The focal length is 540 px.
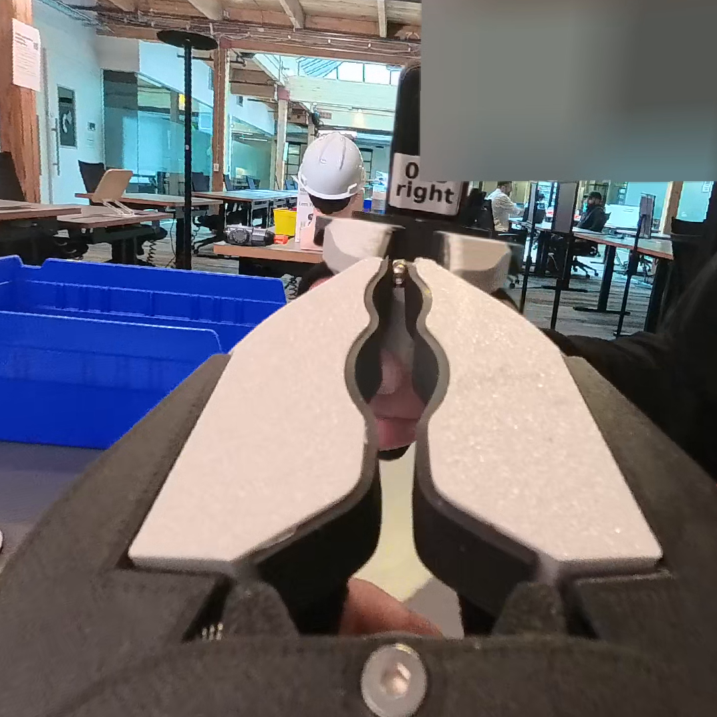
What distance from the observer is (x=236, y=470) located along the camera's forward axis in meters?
0.08

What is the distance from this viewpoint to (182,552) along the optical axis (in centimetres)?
6.8

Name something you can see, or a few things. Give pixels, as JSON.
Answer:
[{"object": "screw", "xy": [401, 272]}]

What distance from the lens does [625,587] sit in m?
0.06

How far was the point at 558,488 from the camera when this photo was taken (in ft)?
0.23

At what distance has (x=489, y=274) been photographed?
0.17m

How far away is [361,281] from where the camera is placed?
11.3cm

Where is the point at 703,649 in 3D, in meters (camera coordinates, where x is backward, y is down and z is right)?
(-0.056, 0.030, 0.036)

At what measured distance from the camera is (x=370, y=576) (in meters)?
0.30

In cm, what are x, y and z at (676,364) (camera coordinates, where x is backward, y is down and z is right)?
(-40.6, 0.3, 25.1)

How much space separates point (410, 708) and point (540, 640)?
0.54 inches

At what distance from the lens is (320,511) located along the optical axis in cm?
7.1
